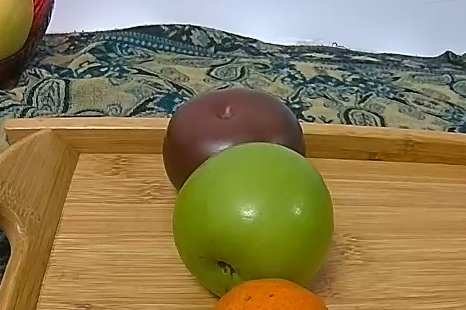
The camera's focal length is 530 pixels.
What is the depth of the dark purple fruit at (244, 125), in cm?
23.9
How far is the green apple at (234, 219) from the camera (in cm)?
18.2
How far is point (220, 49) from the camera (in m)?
0.473
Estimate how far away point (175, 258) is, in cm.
21.6
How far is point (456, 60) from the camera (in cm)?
55.5
